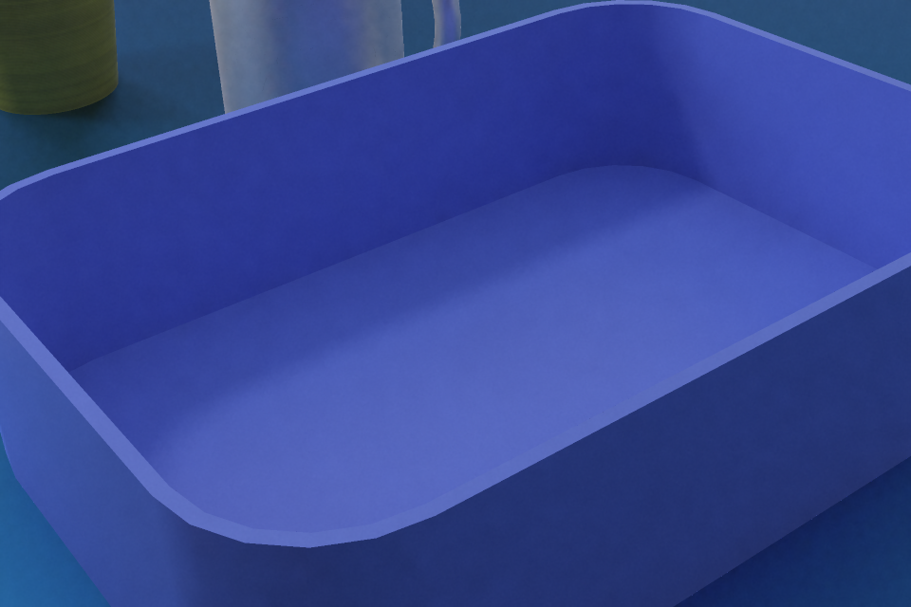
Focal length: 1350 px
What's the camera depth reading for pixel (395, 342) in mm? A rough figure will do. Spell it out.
Four hundred twenty-five millimetres.
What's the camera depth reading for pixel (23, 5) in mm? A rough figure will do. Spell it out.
Five hundred fifty-six millimetres.
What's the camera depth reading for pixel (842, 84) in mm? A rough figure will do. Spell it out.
Four hundred thirty-six millimetres.
